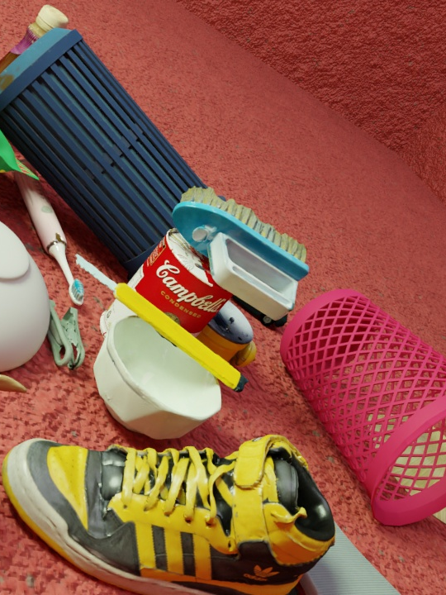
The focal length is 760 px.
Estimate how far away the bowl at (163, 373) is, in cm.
65.6
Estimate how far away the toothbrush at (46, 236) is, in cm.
79.5
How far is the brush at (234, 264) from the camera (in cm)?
69.3
